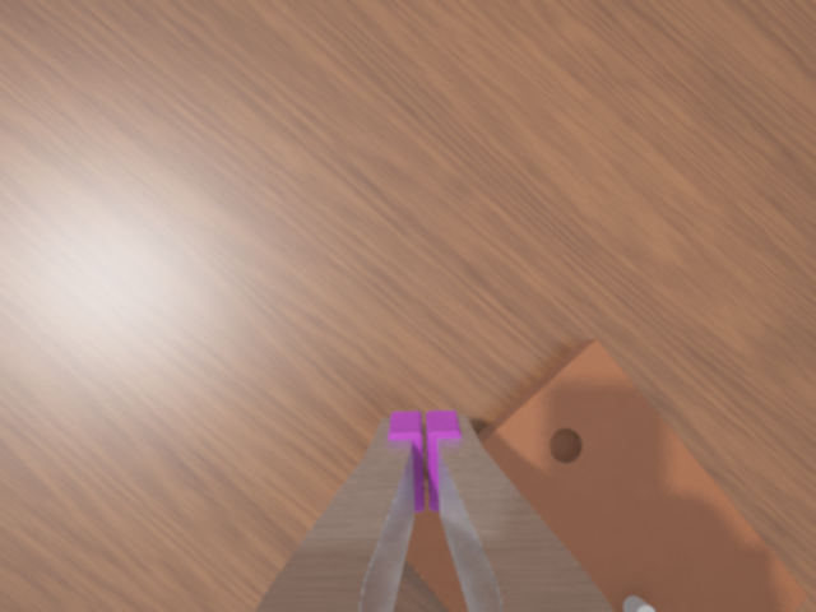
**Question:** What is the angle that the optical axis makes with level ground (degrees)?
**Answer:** 81°

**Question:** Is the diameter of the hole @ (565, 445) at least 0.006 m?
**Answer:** yes

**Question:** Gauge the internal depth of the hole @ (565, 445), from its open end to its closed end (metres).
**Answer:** 0.004 m

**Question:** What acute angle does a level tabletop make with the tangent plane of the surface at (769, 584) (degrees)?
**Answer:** 0°

